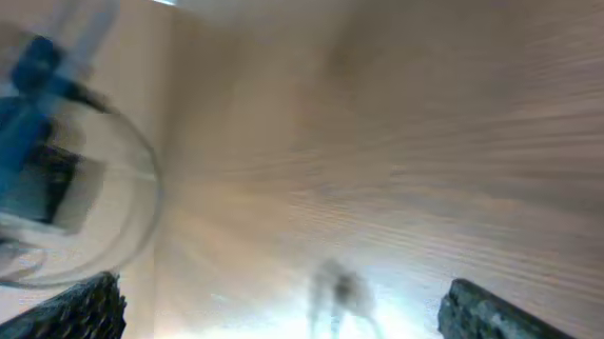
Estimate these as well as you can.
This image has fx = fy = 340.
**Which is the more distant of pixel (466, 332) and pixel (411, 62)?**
pixel (411, 62)

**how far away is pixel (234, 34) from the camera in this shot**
41.8 centimeters

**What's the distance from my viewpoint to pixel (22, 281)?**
65.8 centimeters

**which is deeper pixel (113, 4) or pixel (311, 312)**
pixel (113, 4)

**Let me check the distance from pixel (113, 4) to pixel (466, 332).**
91.7 centimeters

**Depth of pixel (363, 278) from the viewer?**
19.6 centimeters

